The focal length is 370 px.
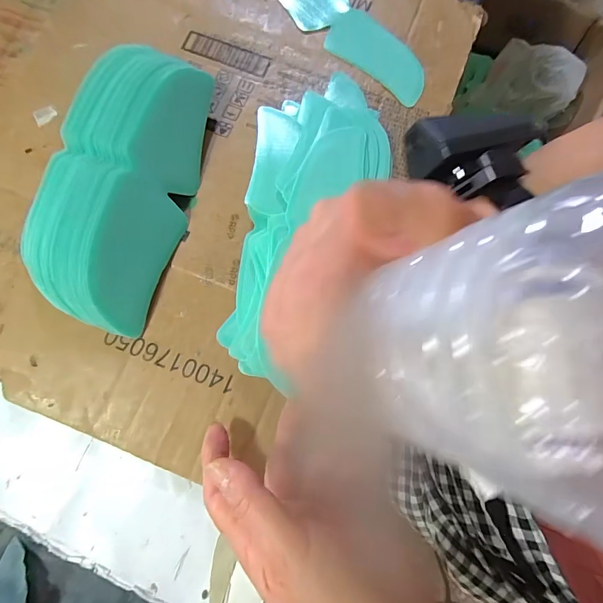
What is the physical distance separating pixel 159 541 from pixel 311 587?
0.14m

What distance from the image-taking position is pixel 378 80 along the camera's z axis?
35.6 cm

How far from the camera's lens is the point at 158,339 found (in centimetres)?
28.6

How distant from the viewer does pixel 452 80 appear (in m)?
0.36

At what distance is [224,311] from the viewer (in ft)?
0.97

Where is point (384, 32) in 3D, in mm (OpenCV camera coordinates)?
(83, -271, 368)

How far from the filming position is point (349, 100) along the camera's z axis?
0.34 m

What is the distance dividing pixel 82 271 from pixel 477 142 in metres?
0.27

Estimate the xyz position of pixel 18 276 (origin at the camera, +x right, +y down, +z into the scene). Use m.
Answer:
(-0.231, -0.020, 0.298)

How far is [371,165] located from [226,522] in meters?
0.29

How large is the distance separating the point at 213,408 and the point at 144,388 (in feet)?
0.18

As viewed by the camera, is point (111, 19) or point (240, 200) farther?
point (111, 19)

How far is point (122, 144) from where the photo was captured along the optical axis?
0.28 m

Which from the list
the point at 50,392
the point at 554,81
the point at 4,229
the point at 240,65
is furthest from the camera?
the point at 554,81

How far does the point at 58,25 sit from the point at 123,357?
359 millimetres

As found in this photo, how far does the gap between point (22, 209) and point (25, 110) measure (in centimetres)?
10.5

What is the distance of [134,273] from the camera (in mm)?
288

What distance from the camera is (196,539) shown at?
0.26 metres

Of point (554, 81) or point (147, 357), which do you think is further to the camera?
point (554, 81)

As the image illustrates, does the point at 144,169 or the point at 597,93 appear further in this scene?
the point at 597,93

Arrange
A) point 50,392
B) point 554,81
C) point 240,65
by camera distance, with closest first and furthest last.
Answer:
point 50,392 < point 240,65 < point 554,81

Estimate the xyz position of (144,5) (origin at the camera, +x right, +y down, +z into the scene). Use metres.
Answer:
(-0.163, -0.308, 0.381)

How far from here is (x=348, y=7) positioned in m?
0.38
